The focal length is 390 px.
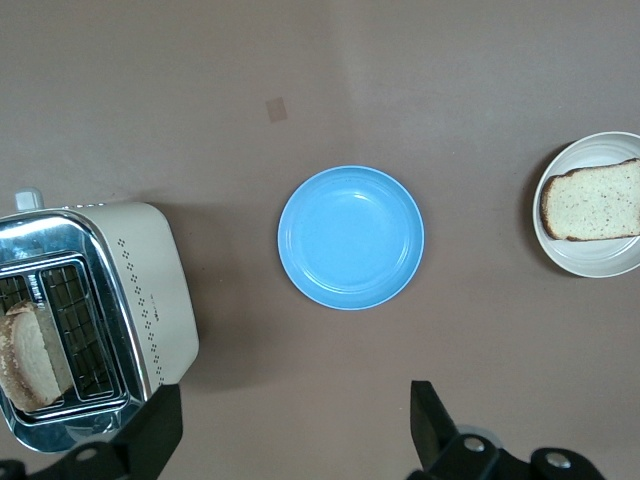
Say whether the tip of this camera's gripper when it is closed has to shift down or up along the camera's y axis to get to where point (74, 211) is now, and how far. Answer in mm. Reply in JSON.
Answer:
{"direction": "up", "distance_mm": 94}

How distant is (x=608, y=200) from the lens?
52.6 cm

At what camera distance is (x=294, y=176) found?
1.762 ft

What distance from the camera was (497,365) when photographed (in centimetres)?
58.0

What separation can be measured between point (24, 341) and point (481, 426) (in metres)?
0.605

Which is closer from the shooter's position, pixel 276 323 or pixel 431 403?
pixel 431 403

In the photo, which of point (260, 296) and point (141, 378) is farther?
point (260, 296)

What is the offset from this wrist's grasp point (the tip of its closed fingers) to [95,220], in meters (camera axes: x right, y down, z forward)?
(-0.215, -0.086, 0.217)

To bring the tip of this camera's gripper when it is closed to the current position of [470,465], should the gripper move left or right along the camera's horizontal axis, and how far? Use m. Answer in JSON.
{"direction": "right", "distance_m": 0.047}

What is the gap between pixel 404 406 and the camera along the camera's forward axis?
1.935ft

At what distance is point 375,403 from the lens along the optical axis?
1.932ft

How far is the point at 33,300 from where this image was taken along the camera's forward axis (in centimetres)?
37.3

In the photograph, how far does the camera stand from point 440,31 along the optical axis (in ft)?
1.672

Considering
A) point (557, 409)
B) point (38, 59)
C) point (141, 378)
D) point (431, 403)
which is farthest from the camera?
point (557, 409)

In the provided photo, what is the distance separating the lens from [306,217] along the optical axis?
1.755ft

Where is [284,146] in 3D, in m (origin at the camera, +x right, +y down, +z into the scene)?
(-0.053, -0.134, 0.531)

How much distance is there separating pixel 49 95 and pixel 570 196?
2.366ft

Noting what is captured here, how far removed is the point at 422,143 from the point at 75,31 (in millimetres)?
485

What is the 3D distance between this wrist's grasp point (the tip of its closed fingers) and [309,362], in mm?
430

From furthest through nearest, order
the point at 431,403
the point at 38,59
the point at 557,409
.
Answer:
the point at 557,409 > the point at 38,59 > the point at 431,403

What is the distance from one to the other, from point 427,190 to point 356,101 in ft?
0.512

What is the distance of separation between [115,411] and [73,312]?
112 mm

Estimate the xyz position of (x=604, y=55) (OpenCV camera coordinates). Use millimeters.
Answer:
(377, -253, 515)

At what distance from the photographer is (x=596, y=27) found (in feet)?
1.674

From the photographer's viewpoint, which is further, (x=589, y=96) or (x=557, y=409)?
(x=557, y=409)

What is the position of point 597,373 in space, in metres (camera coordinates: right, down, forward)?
(0.416, 0.197, 0.583)

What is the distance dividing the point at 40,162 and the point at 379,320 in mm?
526
